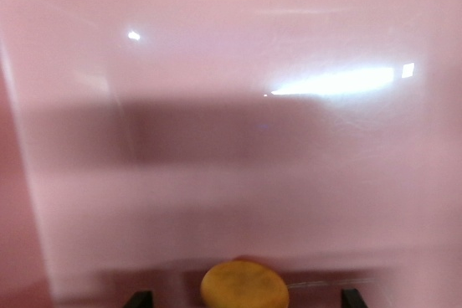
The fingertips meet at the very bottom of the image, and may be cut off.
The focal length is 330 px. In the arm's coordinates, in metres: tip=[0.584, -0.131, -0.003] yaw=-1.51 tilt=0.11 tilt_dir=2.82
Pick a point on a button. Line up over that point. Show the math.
Button: at (245, 294)
Going straight down, the gripper lands at: (248, 304)
Gap right in the image: about 0.000 m
Gap up in the image: about 0.014 m
Image right, in the arm's axes = (cos(yaw), sin(yaw)) = (cos(-1.51), sin(-1.51)) = (0.061, -0.998)
Image up, in the arm's axes = (-sin(yaw), cos(yaw)) = (0.998, 0.061)
Move = gap right * image right + gap up * image up = 0.000 * (0.061, -0.998) + 0.014 * (0.998, 0.061) = (0.014, 0.001) m
Target = tip + move = (0.584, -0.131) + (0.014, 0.001) = (0.598, -0.130) m
Length of the move = sqrt(0.014^2 + 0.001^2) = 0.014 m
Already lined up (within 0.02 m)? 0.014 < 0.02, so yes
